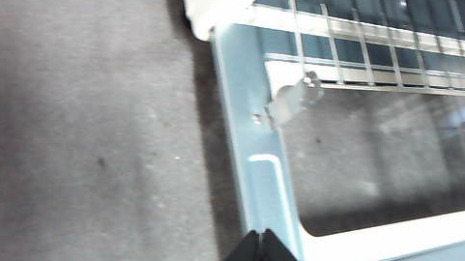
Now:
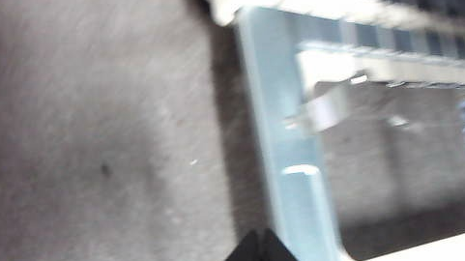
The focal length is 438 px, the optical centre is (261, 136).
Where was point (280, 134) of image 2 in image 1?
[246, 129]
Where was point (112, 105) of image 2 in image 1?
[108, 109]
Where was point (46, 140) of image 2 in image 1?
[53, 137]
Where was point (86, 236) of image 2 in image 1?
[85, 215]
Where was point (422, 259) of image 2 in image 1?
[378, 239]
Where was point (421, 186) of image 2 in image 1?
[389, 182]
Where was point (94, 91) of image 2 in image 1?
[92, 98]
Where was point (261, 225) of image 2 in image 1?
[236, 211]
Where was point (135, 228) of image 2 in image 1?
[126, 210]
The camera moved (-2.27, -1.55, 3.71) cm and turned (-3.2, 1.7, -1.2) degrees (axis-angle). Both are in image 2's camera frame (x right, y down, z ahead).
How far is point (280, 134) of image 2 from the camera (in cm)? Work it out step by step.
Match in image 1: (246, 129)
Lens distortion: small
With the camera's turn undone = (246, 129) rotated by (3.2, -1.7, 1.2) degrees = (233, 104)
Disparity in x = 233 − 280 = -47 px
Pixels from centre = 233 − 261 = -28 px
Depth = (focal length × move right − pixels from centre × move ahead) ÷ disparity = (438 × (-2.27) − (-28) × 3.71) ÷ (-47) = (-994.26 − (-103.88)) ÷ (-47) = -890.38 ÷ (-47) = 18.9 cm
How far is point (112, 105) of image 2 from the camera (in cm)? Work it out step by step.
Match in image 1: (108, 109)
Lens distortion: small
With the camera's turn undone = (108, 109) rotated by (3.2, -1.7, 1.2) degrees = (93, 81)
Disparity in y = 81 − 105 = -24 px
Pixels from centre = 81 − 136 = -55 px
Depth = (focal length × move down − pixels from centre × move ahead) ÷ disparity = (438 × (-1.55) − (-55) × 3.71) ÷ (-24) = (-678.9 − (-204.05)) ÷ (-24) = -474.85 ÷ (-24) = 19.8 cm
